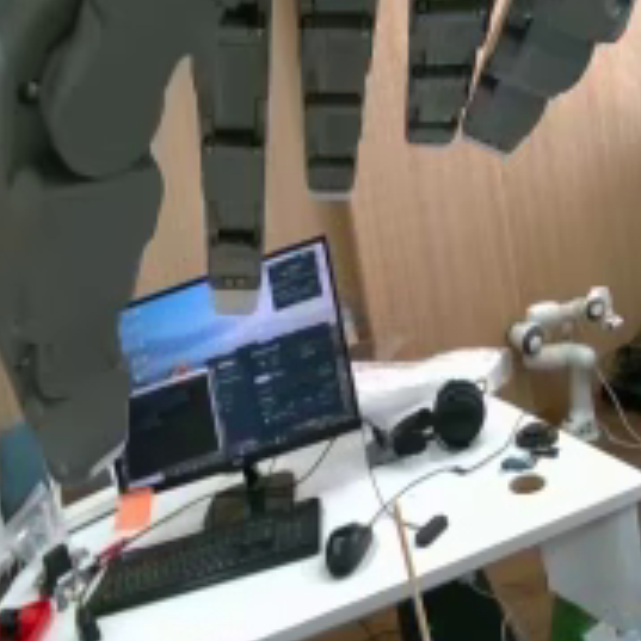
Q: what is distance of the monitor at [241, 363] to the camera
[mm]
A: I'd estimate 1053 mm.
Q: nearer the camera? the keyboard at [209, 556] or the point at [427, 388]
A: Should be the keyboard at [209, 556].
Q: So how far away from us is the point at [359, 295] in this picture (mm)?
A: The point at [359, 295] sits about 2739 mm away.
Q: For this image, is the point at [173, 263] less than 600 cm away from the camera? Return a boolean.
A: True
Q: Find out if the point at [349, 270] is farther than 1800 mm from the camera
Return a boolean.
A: True
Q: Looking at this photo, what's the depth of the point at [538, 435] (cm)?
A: Looks like 95.8 cm.
